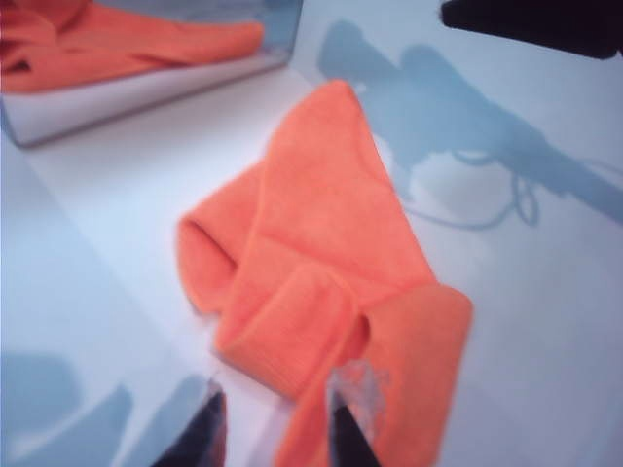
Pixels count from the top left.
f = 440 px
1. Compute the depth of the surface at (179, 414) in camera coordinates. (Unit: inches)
8.0 in.
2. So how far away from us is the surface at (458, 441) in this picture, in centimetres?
26.4 cm.
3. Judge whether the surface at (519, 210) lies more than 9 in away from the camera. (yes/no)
Yes.
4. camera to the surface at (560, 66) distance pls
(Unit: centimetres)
56.4 cm.
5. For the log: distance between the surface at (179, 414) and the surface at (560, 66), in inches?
23.5 in.
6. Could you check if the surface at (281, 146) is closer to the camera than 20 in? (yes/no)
Yes.
